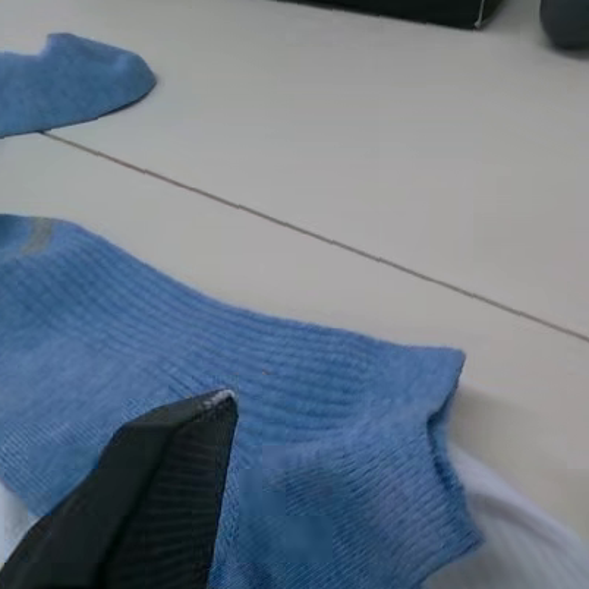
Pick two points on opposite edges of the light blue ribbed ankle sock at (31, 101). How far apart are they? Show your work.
Actual span ≈ 3.8 cm
Opposite edges: (23, 55), (36, 130)
Span in the image = √((36 − 23)² + (130 − 55)²) = 76 px
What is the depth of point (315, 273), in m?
0.203
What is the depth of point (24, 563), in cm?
5.8
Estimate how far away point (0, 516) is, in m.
0.142
